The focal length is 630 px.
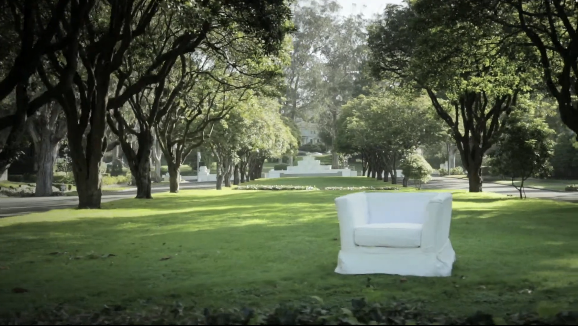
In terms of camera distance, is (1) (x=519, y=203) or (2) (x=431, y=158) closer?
(1) (x=519, y=203)

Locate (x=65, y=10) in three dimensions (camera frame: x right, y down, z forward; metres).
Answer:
(-6.06, -4.13, 17.20)

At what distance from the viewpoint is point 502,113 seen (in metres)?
31.0

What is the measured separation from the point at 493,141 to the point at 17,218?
19200 millimetres

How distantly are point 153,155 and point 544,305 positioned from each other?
153 feet

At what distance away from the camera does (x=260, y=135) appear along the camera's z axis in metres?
39.7

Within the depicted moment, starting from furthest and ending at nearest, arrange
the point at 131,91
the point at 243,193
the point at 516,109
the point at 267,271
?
the point at 243,193 > the point at 516,109 > the point at 131,91 > the point at 267,271

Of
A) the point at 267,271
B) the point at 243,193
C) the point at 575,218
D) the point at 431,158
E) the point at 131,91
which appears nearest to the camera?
the point at 267,271

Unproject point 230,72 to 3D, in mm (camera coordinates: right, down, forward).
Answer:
(-2813, -4388, 30641)

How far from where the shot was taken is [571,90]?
2788cm

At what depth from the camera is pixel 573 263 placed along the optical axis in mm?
8336

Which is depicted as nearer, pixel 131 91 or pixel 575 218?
pixel 575 218

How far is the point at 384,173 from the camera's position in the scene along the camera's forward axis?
49.2 m

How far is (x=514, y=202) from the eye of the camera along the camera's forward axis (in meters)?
21.4

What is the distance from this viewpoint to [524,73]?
2122 centimetres

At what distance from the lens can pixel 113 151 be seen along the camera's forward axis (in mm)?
66125

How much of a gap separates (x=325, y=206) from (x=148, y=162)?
851 cm

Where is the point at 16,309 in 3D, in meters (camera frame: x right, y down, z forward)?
(-2.54, 1.37, 5.92)

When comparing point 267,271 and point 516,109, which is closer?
point 267,271

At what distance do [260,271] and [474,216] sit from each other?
9414 mm

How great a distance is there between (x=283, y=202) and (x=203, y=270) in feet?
48.6

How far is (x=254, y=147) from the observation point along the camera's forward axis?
40.4 m

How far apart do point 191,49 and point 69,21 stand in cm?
353
